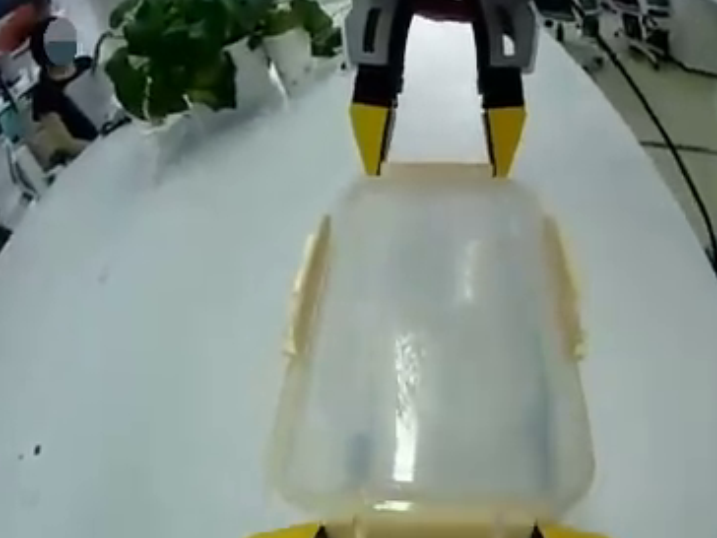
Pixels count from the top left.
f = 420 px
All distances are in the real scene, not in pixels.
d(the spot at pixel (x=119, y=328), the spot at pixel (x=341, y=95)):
18 inches
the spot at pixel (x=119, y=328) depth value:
15 inches
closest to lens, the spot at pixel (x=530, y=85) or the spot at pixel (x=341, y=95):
The spot at pixel (x=530, y=85)
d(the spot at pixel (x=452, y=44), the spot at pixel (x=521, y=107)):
25 inches
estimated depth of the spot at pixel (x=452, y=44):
28 inches
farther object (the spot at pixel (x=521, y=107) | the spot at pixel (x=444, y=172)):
The spot at pixel (x=444, y=172)
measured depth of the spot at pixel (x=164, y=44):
20 inches
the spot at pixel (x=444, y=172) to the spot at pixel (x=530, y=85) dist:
16 inches
